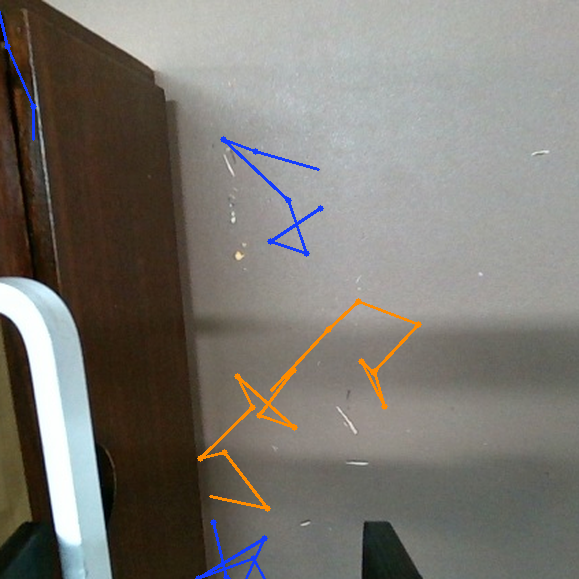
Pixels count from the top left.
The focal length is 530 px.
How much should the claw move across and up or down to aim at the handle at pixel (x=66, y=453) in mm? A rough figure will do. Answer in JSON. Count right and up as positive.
{"right_mm": -34, "up_mm": 34}
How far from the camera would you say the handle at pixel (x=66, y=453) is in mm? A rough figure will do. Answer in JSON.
{"result_mm": 135}
